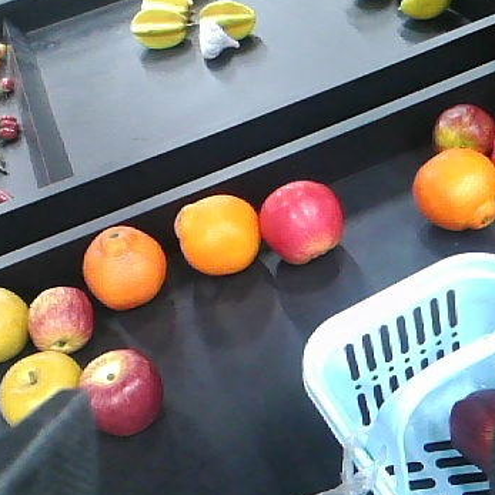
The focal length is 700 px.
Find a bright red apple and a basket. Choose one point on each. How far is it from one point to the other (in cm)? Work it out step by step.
Bright red apple: pixel (301, 216), depth ~ 75.8 cm
Basket: pixel (472, 323), depth ~ 60.7 cm
Offset in the image plane ~ 17.7 cm
Depth offset = 75.8 - 60.7 = 15.1 cm
Total distance = sqrt(offset in the image plane**2 + depth offset**2) = sqrt(17.7**2 + 15.1**2) = 23.3 cm
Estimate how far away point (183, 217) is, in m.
0.780
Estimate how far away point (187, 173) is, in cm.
94.1
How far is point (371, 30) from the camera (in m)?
1.181
